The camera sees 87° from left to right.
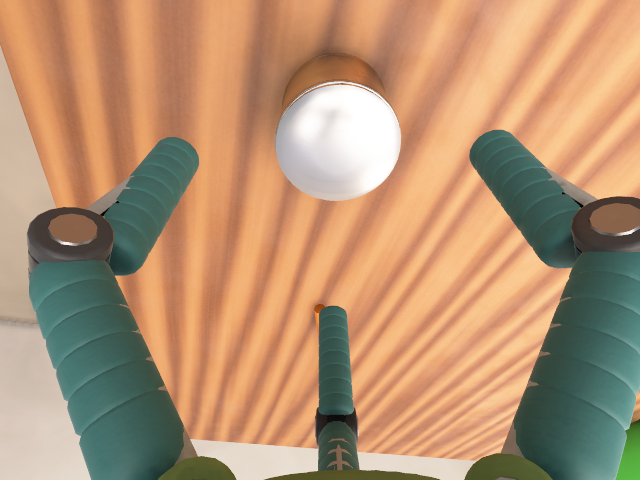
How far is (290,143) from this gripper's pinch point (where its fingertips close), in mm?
65

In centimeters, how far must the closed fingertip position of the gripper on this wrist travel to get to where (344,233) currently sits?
16.4

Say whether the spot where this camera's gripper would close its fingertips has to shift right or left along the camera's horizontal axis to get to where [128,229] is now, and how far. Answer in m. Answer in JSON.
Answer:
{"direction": "left", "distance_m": 0.047}

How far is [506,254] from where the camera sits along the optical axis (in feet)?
1.02

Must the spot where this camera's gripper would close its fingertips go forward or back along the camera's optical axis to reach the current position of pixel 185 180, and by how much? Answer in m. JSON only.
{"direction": "back", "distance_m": 0.031}

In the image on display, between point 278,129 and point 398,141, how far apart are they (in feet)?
0.20

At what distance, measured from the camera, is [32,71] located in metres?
0.20

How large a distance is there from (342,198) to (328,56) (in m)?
0.08

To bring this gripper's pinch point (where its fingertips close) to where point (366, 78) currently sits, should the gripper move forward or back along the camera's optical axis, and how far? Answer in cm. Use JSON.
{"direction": "forward", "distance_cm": 4.6}

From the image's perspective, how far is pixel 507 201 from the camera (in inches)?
3.43

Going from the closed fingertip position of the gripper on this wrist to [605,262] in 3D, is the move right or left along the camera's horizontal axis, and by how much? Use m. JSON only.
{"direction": "right", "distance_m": 0.047}

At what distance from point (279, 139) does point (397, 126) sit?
6.0 cm

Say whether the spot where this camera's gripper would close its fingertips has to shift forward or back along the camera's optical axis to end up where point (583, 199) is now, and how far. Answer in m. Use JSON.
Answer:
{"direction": "back", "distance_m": 0.055}

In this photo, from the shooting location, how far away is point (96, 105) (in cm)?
21.9

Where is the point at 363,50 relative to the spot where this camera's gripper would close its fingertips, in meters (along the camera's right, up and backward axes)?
(0.020, 0.103, -0.068)

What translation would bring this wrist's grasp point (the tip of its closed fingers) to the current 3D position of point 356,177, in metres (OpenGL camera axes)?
(0.015, 0.027, -0.059)

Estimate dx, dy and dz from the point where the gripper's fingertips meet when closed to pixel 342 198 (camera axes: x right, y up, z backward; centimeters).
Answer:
(0.8, 1.7, -7.0)

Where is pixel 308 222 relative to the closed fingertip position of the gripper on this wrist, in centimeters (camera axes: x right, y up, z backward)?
(-1.5, 0.7, -15.4)

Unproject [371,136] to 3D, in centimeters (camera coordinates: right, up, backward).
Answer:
(2.6, 5.3, -17.2)

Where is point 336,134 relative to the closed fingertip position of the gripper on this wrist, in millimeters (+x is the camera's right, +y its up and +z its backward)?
(3, 46, -42)
